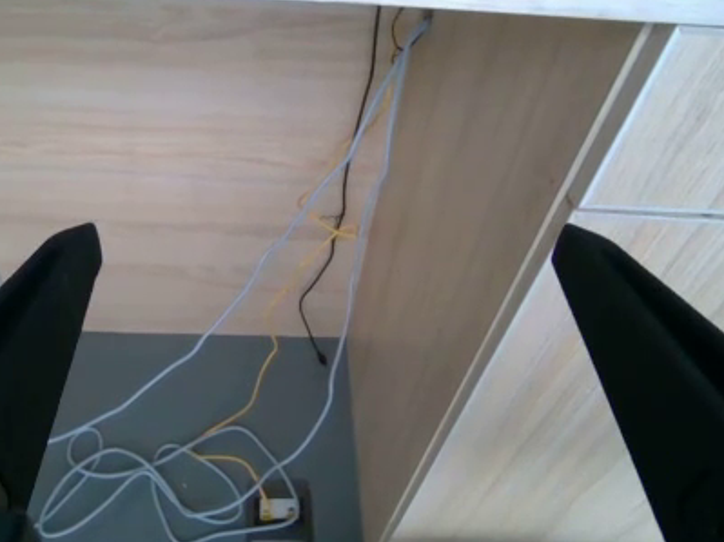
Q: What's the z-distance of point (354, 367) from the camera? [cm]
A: I'd estimate 116.4 centimetres.
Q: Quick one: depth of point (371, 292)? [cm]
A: Approximately 102.7 centimetres.
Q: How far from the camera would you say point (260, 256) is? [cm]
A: About 109.6 centimetres.
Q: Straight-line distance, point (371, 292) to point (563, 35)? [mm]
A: Estimated: 630 millimetres.
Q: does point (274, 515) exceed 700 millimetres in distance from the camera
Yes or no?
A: yes
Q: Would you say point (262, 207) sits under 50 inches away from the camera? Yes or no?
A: yes
